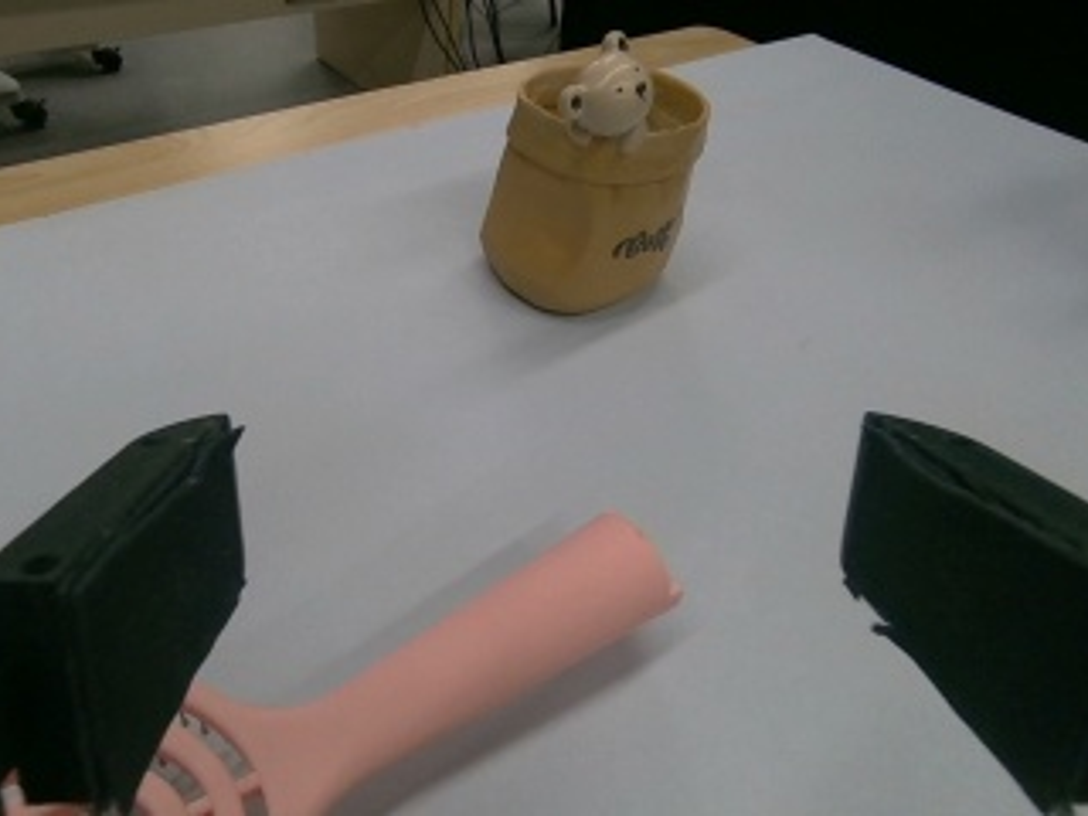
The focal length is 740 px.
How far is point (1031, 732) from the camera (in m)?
0.07
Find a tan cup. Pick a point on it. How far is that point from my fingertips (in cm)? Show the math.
Where the fingertips would meet: pixel (529, 457), depth ~ 11.4 cm
Tan cup: pixel (589, 202), depth ~ 27.3 cm
Forward = object depth - fingertip depth = 27.3 - 11.4 = 15.9 cm
Right of the fingertips ~ 3.6 cm
Down from the fingertips ~ -8.4 cm
Straight-line distance = sqrt(forward**2 + right**2 + down**2) = sqrt(15.9**2 + 3.6**2 + (-8.4)**2) = 18.3 cm
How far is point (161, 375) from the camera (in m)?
0.26
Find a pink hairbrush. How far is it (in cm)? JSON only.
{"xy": [266, 759], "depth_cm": 15.0}
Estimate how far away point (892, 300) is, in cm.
33.8
